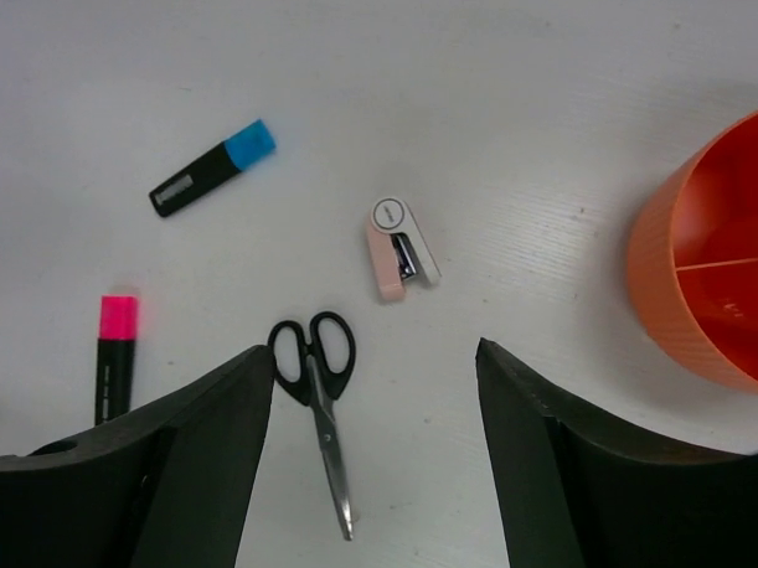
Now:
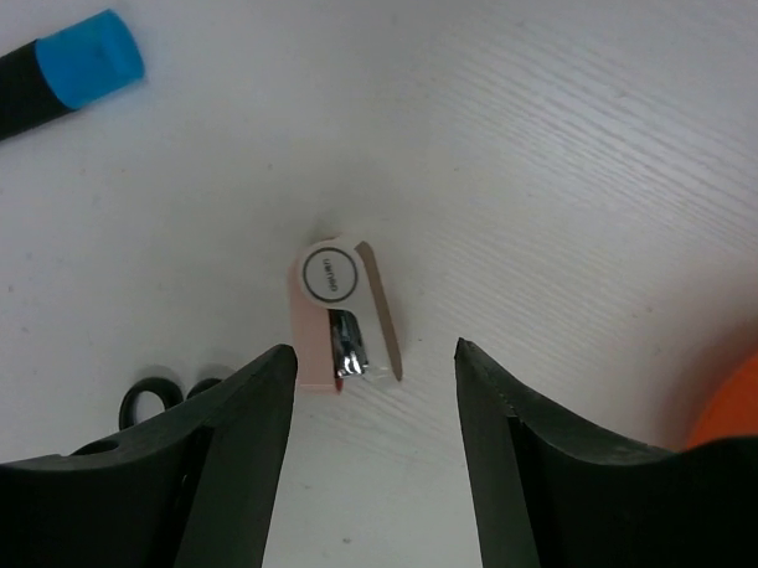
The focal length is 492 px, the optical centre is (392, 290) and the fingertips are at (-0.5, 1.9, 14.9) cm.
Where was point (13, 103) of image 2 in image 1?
[212, 172]
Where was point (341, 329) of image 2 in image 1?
[400, 246]
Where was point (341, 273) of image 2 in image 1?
[395, 211]
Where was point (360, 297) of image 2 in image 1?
[407, 224]
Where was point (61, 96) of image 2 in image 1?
[237, 162]
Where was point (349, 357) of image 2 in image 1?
[407, 265]
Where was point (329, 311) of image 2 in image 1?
[390, 235]
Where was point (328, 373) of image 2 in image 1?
[396, 277]
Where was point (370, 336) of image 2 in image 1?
[418, 248]
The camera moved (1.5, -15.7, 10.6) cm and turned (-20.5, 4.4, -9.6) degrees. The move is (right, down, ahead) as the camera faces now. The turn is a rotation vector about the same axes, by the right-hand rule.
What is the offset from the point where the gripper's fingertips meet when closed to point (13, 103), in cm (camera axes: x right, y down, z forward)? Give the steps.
In image 1: (212, 172)
Lens distortion: small
Without the rotation = (212, 172) rotated by (20.5, -4.4, 9.6) degrees = (173, -91)
Disparity in y = -91 − 103 = -194 px
Pixels from centre = -91 − 290 = -381 px
Depth = (focal length × move down − pixels from centre × move ahead) ÷ disparity = (492 × (-15.7) − (-381) × 10.6) ÷ (-194) = (-7724.4 − (-4038.6)) ÷ (-194) = -3685.8 ÷ (-194) = 19.0 cm
Right of the camera ≈ -14.9 cm
Down from the camera ≈ -7.3 cm
From the fingertips = (right, down, depth) − fingertips = (-14.9, -7.3, 19.0) − (-0.5, 1.9, 14.9) = (-14.4, -9.2, 4.1) cm
Between the fingers? no
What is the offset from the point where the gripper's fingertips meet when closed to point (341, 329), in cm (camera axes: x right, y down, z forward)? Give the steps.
In image 1: (400, 246)
Lens distortion: small
Without the rotation = (400, 246) rotated by (20.5, -4.4, 9.6) degrees = (385, 54)
Disparity in y = 54 − 329 = -275 px
Pixels from centre = 54 − 290 = -236 px
Depth = (focal length × move down − pixels from centre × move ahead) ÷ disparity = (492 × (-15.7) − (-236) × 10.6) ÷ (-275) = (-7724.4 − (-2501.6)) ÷ (-275) = -5222.8 ÷ (-275) = 19.0 cm
Right of the camera = (x − centre x) × depth ÷ focal length = (341 − 392) × 19.0 ÷ 492 = -2.0 cm
Down from the camera = (y − centre y) × depth ÷ focal length = (329 − 290) × 19.0 ÷ 492 = 1.5 cm
From the fingertips = (right, down, depth) − fingertips = (-2.0, 1.5, 19.0) − (-0.5, 1.9, 14.9) = (-1.5, -0.4, 4.1) cm
Between the fingers? no
